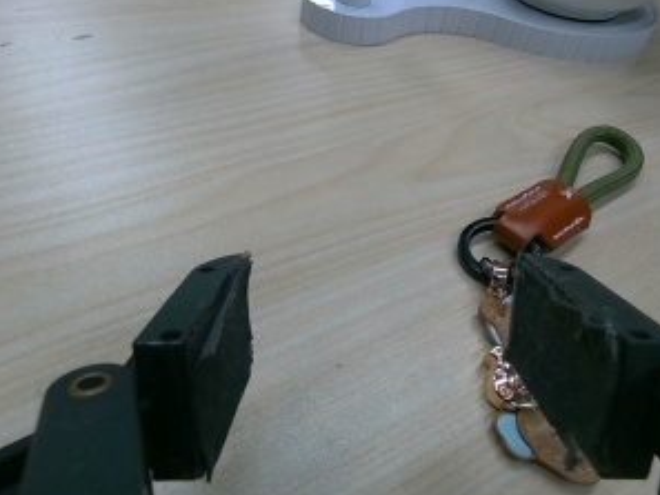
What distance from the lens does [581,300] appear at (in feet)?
0.253

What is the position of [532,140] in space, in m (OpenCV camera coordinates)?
(0.093, -0.049, 0.220)

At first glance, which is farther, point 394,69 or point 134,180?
point 394,69

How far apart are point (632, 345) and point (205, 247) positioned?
0.124m

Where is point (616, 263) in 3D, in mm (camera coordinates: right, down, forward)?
(105, 6, 173)

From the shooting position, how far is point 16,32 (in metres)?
0.233

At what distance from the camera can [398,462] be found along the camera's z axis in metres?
0.117

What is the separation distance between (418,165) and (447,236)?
1.58 inches

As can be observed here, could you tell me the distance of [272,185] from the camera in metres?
0.181

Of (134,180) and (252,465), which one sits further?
(134,180)

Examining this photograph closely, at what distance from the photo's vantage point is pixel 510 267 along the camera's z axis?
0.506ft

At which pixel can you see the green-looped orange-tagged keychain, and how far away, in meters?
(550, 214), 0.167 meters

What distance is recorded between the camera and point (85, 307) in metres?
0.137

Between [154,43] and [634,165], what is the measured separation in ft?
0.756

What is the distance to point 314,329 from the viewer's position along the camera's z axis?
0.462ft

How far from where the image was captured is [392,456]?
0.387ft

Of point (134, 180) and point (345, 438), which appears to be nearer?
point (345, 438)

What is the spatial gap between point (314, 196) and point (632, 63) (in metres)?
0.241
